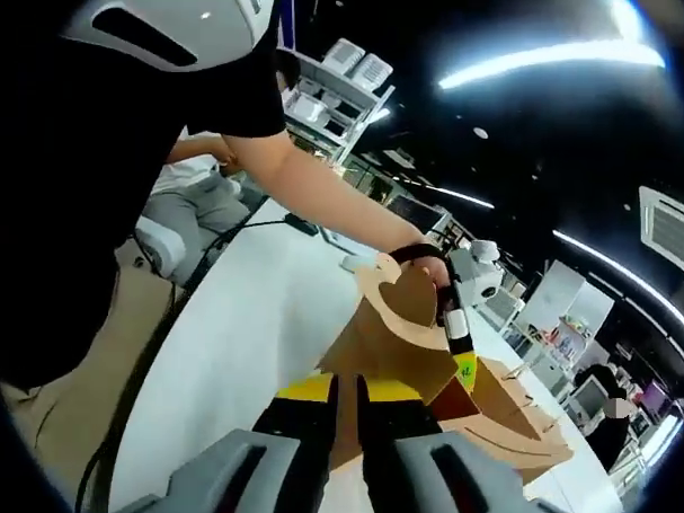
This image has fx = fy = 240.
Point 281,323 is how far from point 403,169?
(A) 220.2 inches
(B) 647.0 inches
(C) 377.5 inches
A
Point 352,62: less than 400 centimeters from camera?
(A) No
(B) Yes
B
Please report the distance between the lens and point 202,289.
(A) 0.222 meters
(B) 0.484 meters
A
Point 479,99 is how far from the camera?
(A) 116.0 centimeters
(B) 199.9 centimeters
B
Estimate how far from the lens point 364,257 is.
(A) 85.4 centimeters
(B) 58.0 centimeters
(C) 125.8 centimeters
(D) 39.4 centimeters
B
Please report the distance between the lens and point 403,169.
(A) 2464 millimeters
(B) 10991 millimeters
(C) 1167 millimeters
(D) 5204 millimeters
D
